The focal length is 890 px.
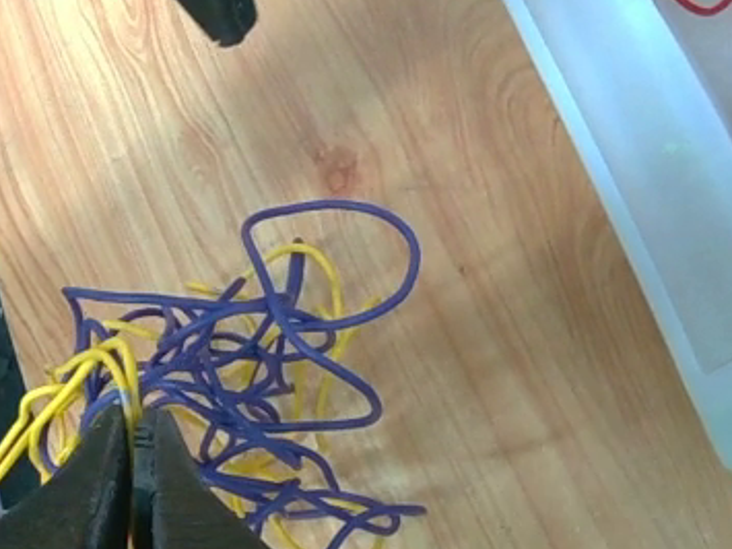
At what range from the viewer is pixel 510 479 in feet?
0.643

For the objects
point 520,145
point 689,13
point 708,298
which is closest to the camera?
point 708,298

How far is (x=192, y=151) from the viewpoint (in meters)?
0.254

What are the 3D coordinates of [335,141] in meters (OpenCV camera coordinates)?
(-0.009, -0.034, 0.235)

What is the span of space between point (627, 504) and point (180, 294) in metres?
0.123

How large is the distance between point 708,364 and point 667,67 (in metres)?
0.049

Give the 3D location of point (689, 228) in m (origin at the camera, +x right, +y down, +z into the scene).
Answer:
(0.051, -0.007, 0.157)

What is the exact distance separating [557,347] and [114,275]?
0.414 feet

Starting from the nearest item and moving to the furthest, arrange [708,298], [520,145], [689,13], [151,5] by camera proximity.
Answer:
[708,298]
[689,13]
[520,145]
[151,5]

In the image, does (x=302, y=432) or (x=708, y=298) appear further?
(x=302, y=432)

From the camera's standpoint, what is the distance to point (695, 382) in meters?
0.157

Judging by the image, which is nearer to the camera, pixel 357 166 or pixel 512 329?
pixel 512 329

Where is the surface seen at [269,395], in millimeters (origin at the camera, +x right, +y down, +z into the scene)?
(-24, 30, 217)

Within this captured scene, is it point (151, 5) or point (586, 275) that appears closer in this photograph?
point (586, 275)

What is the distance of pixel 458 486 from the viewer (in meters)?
0.200

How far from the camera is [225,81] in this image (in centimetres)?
25.6

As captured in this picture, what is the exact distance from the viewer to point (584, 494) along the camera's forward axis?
19.0cm

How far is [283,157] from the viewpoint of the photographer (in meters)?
0.240

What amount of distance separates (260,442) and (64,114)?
0.449ft

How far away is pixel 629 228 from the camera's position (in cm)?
16.8

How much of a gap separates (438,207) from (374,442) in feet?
0.189

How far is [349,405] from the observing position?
0.703 feet

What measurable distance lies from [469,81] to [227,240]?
0.073 m
